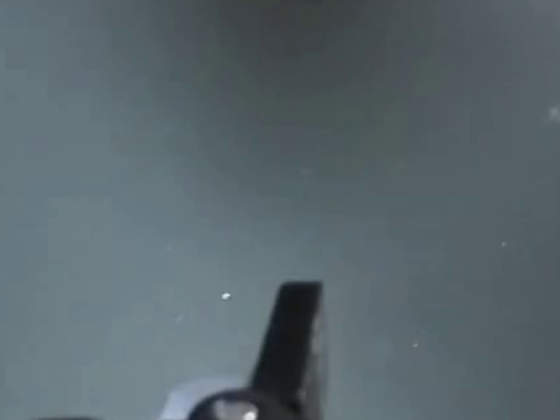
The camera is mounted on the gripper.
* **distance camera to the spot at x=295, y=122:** 48.4 cm
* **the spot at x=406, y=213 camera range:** 49.1 cm
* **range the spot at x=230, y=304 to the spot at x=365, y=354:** 7.4 cm
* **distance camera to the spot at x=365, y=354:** 49.9 cm
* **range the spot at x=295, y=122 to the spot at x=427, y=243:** 9.2 cm
